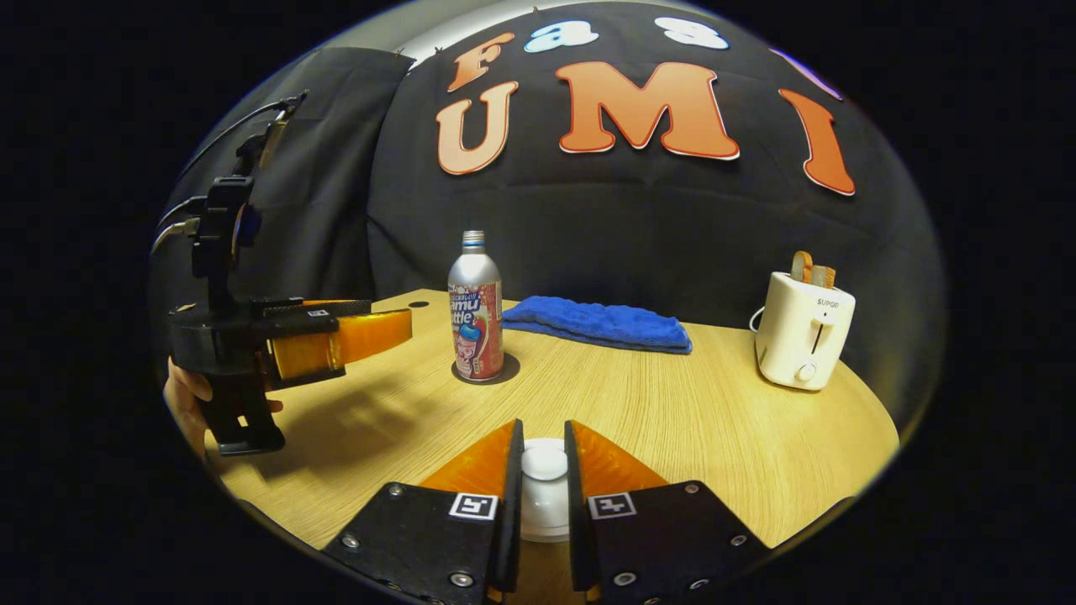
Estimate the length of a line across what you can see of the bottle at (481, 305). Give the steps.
Physical span ≈ 5.9 cm
Edges: (450, 307), (500, 305)
Apparent span = sqrt((500 - 450)^2 + (307 - 305)^2) = 50 px
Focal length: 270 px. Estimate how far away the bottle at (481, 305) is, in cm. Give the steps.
Distance = focal length * physical span / apparent span = 270 * 5.9 / 50 = 31.9 cm
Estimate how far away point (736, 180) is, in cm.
34.7
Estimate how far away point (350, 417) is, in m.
0.227
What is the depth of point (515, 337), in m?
0.476
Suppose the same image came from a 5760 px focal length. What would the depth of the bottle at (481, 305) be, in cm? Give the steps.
Distance = focal length * physical span / apparent span = 5760 * 5.9 / 50 = 679.7 cm
